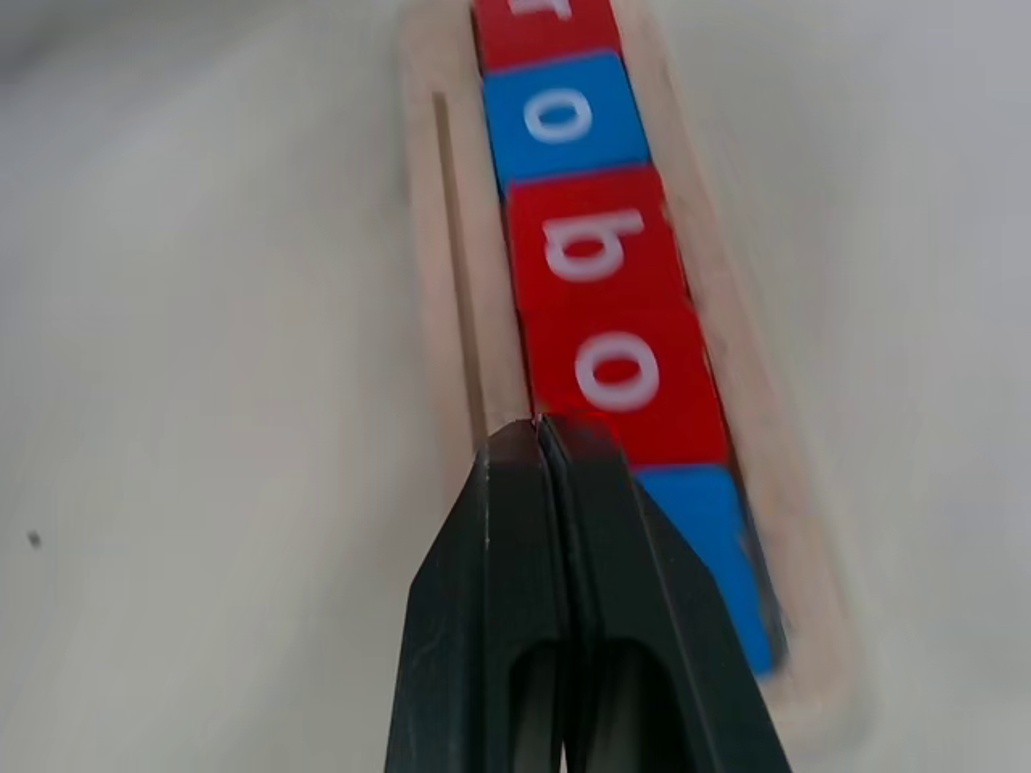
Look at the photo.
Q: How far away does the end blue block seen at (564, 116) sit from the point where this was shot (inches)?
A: Its depth is about 6 inches.
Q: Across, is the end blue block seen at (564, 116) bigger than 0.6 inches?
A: Yes.
